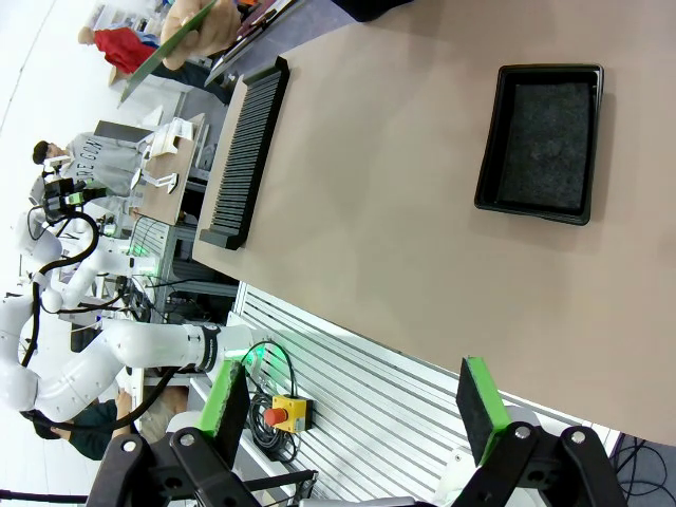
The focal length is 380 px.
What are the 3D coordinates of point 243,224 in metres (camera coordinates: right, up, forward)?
(-0.219, 0.082, 0.848)

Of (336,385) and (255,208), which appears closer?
(336,385)

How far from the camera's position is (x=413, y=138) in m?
0.539

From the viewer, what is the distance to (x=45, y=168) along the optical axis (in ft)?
2.319

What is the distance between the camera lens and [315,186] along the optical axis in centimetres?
70.0

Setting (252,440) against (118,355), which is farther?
(252,440)

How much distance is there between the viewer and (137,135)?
1902 mm

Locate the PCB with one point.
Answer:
(167, 51)

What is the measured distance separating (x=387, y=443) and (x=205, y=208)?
2.629ft

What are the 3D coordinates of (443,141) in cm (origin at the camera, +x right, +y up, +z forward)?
(14.5, 16.7, 50.1)

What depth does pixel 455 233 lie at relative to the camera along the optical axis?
1.528 feet

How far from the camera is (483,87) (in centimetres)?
45.9

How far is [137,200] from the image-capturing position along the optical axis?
2.512m

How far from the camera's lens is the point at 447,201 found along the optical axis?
48.2 centimetres

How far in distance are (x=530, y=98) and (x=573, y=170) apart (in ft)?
0.360

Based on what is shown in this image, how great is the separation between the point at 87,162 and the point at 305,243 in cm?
251.0

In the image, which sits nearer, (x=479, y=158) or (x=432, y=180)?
(x=479, y=158)

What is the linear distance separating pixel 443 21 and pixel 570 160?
1.113 feet
